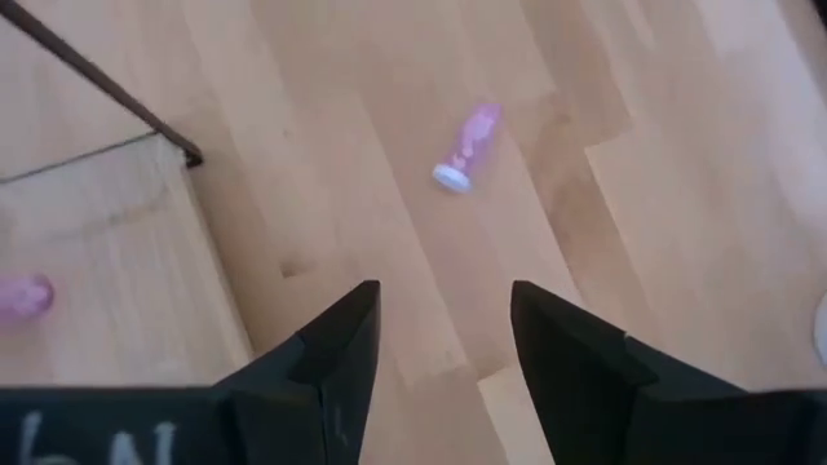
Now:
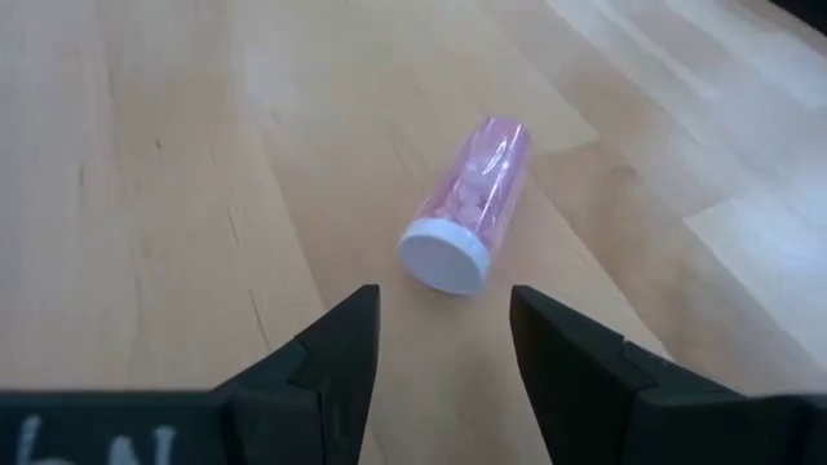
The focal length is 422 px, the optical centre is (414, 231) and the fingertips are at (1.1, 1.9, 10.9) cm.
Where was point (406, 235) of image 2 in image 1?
[435, 170]
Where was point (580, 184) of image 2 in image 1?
[533, 125]
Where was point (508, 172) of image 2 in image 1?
[488, 135]
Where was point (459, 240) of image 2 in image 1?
[458, 178]
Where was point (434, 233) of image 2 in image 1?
[448, 174]
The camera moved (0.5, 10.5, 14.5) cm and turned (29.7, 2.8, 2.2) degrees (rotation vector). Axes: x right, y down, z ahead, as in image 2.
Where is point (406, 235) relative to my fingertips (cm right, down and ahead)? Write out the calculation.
In image 1: (435, 170)
Lens distortion: small
Without the rotation = (435, 170) rotated by (-29.7, -2.8, -2.2) degrees = (417, 397)
Parallax in y = 397 - 235 = 162 px
Pixels from centre = 397 - 231 = 166 px
Depth = (focal length * move down - pixels from centre * move ahead) / parallax = (422 * 10.5 - 166 * 14.5) / 162 = (4431 - 2407) / 162 = 2024 / 162 = 12.5 cm
Right of the camera = (x - centre x) * depth / focal length = (406 - 414) * 12.5 / 422 = -0.2 cm
Down from the camera = (y - centre y) * depth / focal length = (235 - 231) * 12.5 / 422 = 0.1 cm
Offset = (right, down, depth) - fingertips = (-0.2, 0.1, 12.5) - (1.1, 1.9, 10.9) = (-1.3, -1.8, 1.6) cm
Between the fingers? no
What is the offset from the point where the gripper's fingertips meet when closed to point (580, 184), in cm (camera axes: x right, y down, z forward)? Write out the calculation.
In image 1: (533, 125)
Lens distortion: small
Without the rotation = (533, 125) rotated by (-29.7, -2.8, -2.2) degrees = (511, 345)
Parallax in y = 345 - 184 = 161 px
Pixels from centre = 345 - 231 = 114 px
Depth = (focal length * move down - pixels from centre * move ahead) / parallax = (422 * 10.5 - 114 * 14.5) / 161 = (4431 - 1653) / 161 = 2778 / 161 = 17.3 cm
Right of the camera = (x - centre x) * depth / focal length = (580 - 414) * 17.3 / 422 = 6.8 cm
Down from the camera = (y - centre y) * depth / focal length = (184 - 231) * 17.3 / 422 = -1.9 cm
Offset = (right, down, depth) - fingertips = (6.8, -1.9, 17.3) - (1.1, 1.9, 10.9) = (5.7, -3.8, 6.4) cm
Between the fingers? no
